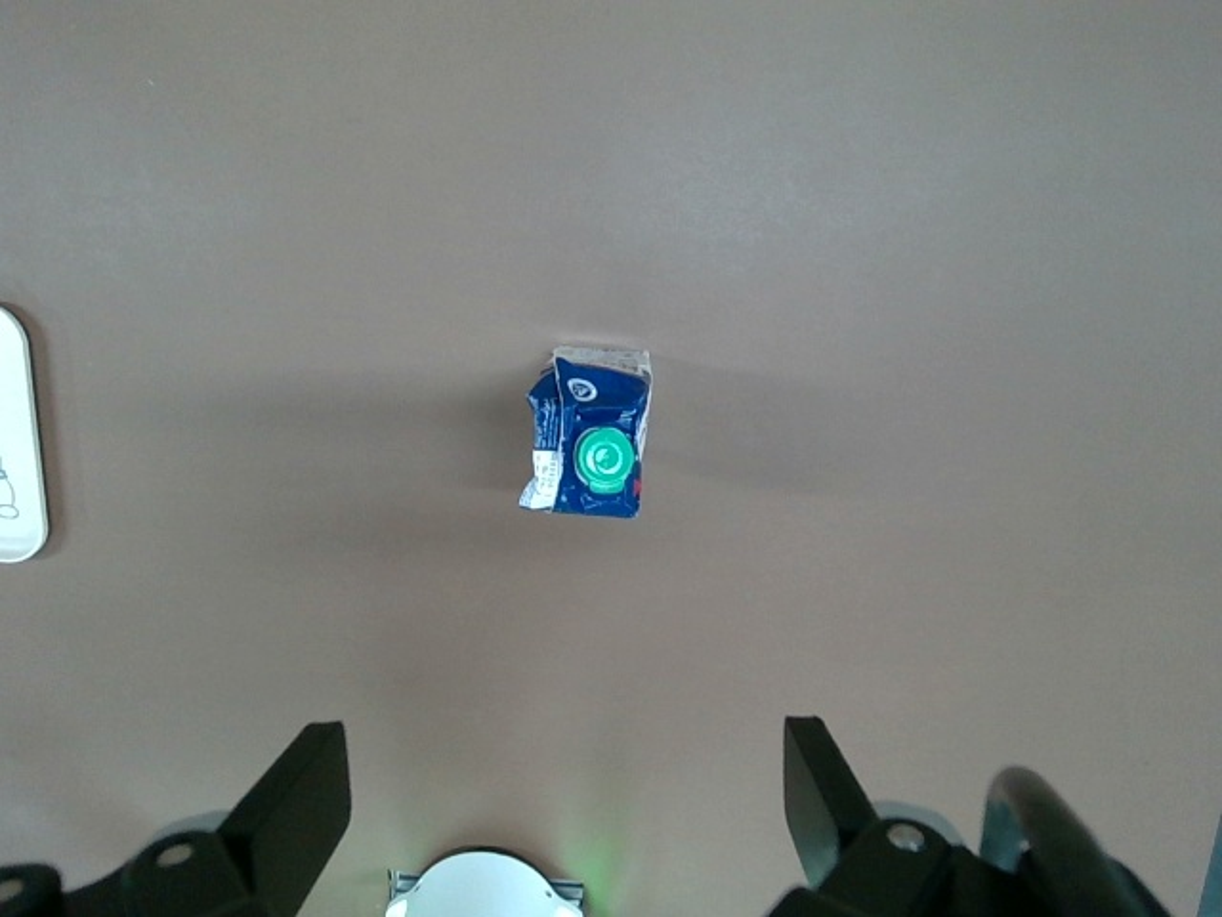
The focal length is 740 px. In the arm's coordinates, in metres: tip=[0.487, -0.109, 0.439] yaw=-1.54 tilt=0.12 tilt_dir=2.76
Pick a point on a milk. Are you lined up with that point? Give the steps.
Milk: at (592, 455)
Where the gripper would land: (611, 475)
Offset right in the picture ≈ -0.010 m
Offset up in the picture ≈ 0.010 m
Picture right, in the arm's axes = (cos(yaw), sin(yaw)) = (cos(-1.54), sin(-1.54)) = (0.031, -1.000)
Picture up, in the arm's axes = (-sin(yaw), cos(yaw)) = (1.000, 0.031)
Move = offset right × picture right + offset up × picture up = -0.010 × (0.031, -1.000) + 0.010 × (1.000, 0.031) = (0.010, 0.010) m
New position = tip + move = (0.487, -0.109) + (0.010, 0.010) = (0.497, -0.099) m
Length of the move = √(0.010² + 0.010²) = 0.014 m
Lined up (within 0.02 m)? 0.014 < 0.02, so yes
